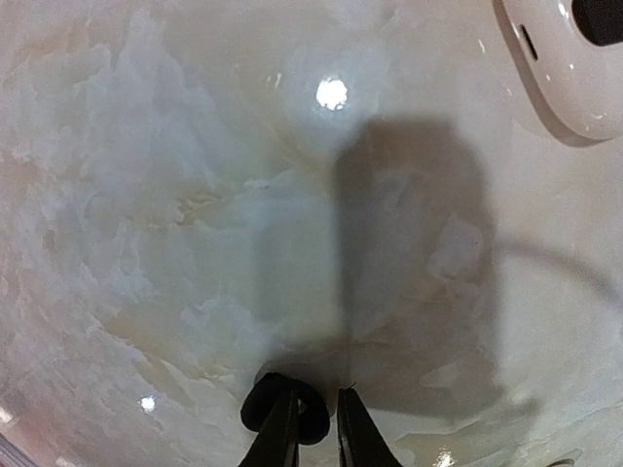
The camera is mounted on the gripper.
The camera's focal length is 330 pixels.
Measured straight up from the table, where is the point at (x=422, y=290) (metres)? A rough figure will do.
0.00 meters
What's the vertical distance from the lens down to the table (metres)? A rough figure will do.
0.08 meters
